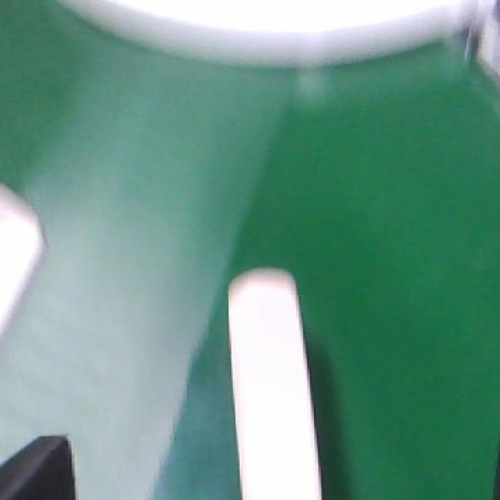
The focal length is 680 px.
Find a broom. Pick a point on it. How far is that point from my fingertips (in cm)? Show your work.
Where the fingertips would meet: pixel (284, 476), depth ~ 12.0 cm
Broom: pixel (274, 413), depth ~ 33.7 cm
Ahead = object depth - fingertip depth = 33.7 - 12.0 = 21.7 cm
Right of the fingertips ~ -0.4 cm
Down from the fingertips ~ 2.3 cm
Total distance = sqrt(ahead**2 + right**2 + down**2) = sqrt(21.7**2 + (-0.4)**2 + 2.3**2) = 21.8 cm
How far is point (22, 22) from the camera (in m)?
0.569
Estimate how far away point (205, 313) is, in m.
0.430
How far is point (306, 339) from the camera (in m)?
0.419
